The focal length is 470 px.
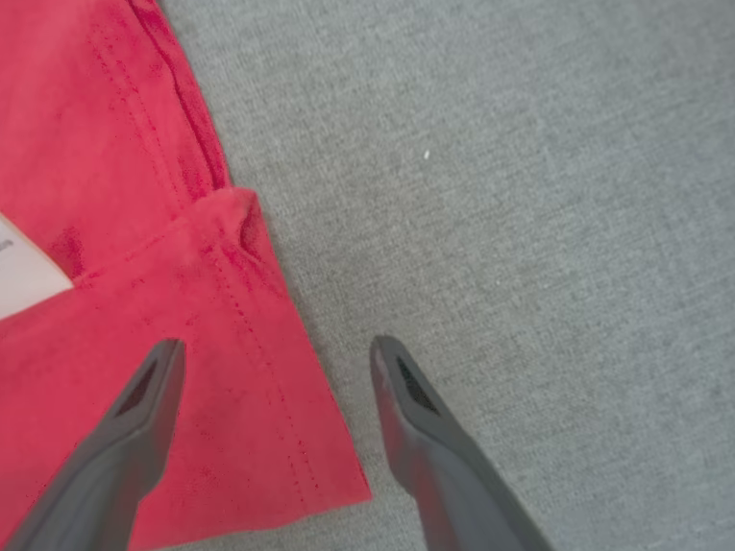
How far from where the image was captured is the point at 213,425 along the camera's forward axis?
0.407 feet

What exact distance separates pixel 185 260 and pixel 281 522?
7.8 centimetres

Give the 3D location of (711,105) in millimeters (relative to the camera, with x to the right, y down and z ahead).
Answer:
(87, -43, 139)

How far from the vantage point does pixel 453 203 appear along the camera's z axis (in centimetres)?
13.3

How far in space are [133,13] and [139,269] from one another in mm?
78

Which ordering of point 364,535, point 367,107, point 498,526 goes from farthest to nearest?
point 367,107
point 364,535
point 498,526

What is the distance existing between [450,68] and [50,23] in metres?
0.124

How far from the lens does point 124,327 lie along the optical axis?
0.128 metres

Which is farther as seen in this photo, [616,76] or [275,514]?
[616,76]

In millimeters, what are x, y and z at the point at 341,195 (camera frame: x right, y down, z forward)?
(-8, -22, 133)

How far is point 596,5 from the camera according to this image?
5.76 inches

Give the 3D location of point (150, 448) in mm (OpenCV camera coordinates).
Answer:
(-39, 31, 78)

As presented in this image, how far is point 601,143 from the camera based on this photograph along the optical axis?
0.447ft

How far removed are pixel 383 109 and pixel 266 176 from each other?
3.7 centimetres

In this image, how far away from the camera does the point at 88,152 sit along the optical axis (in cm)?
13.6

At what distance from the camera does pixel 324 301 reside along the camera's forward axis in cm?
12.8

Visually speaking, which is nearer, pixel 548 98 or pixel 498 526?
pixel 498 526

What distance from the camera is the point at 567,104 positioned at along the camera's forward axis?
13.9 centimetres

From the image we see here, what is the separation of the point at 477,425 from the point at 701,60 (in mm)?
112

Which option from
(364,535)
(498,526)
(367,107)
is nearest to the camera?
(498,526)

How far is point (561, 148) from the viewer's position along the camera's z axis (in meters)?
0.136

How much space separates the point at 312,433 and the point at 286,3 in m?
0.126
